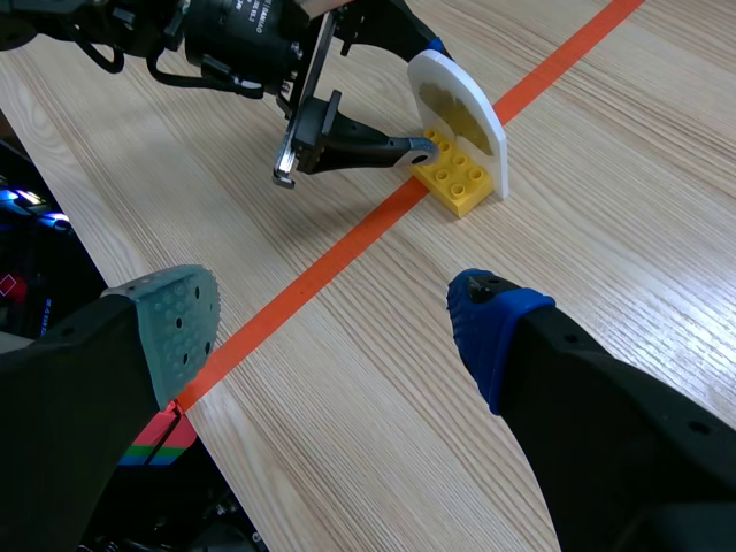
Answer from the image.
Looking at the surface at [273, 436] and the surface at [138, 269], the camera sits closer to the surface at [273, 436].
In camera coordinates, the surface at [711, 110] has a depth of 0.313 m.
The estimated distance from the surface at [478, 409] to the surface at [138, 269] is 0.290 m.
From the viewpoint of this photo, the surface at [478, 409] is 0.276 m away.
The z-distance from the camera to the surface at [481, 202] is 0.325 m.
